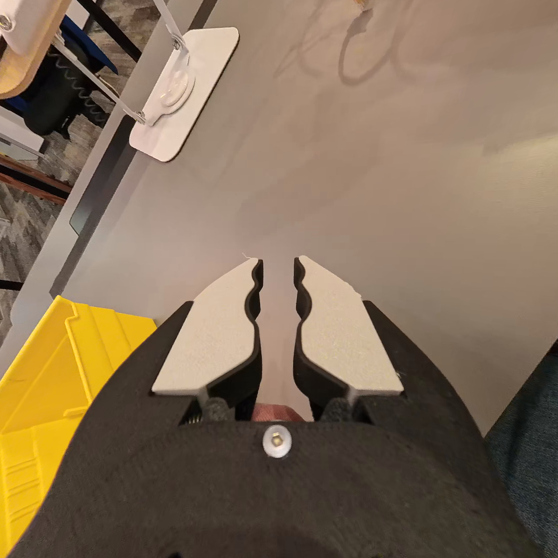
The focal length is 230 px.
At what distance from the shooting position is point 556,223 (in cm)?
15.1

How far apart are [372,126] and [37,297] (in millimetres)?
683

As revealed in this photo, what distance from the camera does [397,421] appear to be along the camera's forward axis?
5.6cm

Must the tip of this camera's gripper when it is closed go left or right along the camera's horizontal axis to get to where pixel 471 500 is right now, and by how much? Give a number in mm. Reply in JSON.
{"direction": "right", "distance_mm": 35}

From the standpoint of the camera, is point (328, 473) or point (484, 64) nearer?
point (328, 473)

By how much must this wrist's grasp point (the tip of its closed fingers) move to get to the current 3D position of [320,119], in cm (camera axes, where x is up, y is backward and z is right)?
(16.1, -10.9, 4.4)

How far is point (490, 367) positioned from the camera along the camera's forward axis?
0.15 meters

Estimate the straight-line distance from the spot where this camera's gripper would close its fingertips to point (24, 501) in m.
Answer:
0.38

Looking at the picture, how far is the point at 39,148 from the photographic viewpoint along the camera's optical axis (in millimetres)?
2802

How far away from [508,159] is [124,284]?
45.5 cm

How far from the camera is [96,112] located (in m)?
1.36

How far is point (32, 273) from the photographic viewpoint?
53.3cm

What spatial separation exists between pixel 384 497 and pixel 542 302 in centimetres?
18.1

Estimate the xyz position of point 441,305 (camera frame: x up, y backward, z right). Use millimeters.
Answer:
(-20, -170, 118)

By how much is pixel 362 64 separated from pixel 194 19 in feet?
1.27

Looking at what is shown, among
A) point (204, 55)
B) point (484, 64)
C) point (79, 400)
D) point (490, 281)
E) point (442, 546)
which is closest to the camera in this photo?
point (442, 546)

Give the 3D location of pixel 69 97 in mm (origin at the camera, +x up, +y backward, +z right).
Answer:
(953, -1230, -1099)

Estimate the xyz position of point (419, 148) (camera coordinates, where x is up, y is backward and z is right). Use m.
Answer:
(0.110, -0.199, 0.120)

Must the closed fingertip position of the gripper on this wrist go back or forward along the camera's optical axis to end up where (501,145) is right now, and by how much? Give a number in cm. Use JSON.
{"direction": "forward", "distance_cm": 3.0}

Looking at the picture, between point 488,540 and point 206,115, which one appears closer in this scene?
point 488,540

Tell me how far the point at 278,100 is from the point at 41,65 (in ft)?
6.10

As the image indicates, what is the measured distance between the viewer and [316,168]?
242 millimetres

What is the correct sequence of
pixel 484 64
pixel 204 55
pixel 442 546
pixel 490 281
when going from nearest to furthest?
pixel 442 546
pixel 490 281
pixel 484 64
pixel 204 55

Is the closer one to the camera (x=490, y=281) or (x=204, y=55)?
(x=490, y=281)

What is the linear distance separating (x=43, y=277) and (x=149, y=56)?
0.51 m

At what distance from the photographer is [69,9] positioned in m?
2.84

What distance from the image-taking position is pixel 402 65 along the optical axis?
8.68 inches
